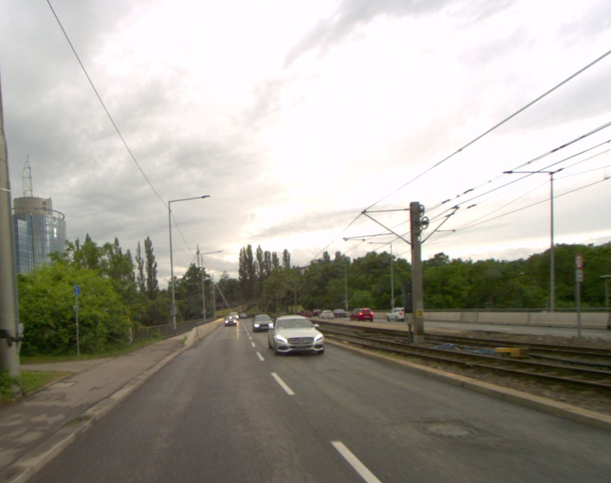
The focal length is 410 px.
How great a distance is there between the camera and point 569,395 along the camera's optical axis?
8.78 meters

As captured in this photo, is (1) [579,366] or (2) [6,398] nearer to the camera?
(2) [6,398]

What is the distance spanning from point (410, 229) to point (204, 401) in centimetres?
1570

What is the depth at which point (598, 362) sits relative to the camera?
1293 cm

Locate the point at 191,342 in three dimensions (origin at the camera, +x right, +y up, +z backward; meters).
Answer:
(-6.49, -5.57, -22.01)

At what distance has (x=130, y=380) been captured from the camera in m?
9.59

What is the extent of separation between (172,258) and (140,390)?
2361cm

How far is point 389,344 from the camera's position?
66.8ft

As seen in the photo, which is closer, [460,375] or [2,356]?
[2,356]

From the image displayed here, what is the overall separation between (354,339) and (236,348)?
763 centimetres

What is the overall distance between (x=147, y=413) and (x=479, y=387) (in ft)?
20.6

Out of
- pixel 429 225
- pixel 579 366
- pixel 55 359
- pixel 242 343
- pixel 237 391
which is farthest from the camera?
pixel 242 343

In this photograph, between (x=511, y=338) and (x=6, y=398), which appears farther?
(x=511, y=338)

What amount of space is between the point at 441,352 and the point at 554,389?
273 inches

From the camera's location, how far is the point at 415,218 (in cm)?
2115

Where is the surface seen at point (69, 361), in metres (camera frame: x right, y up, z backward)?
(-8.71, -4.23, -13.19)

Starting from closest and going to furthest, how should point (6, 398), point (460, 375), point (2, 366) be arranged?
point (6, 398) < point (2, 366) < point (460, 375)

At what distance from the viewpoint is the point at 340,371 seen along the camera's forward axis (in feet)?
37.1

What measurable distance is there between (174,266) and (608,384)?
87.7 feet

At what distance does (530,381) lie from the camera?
994cm

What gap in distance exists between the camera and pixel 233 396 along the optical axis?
787 cm

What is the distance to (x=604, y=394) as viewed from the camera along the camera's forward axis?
8299 millimetres

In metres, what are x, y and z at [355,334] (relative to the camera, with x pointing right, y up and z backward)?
(2.88, -5.91, -27.01)
